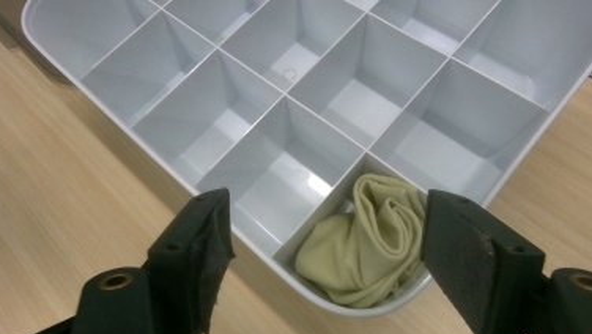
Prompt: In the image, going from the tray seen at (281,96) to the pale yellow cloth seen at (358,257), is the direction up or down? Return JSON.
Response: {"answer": "down"}

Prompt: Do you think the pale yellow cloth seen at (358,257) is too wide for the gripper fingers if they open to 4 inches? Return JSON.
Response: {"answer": false}

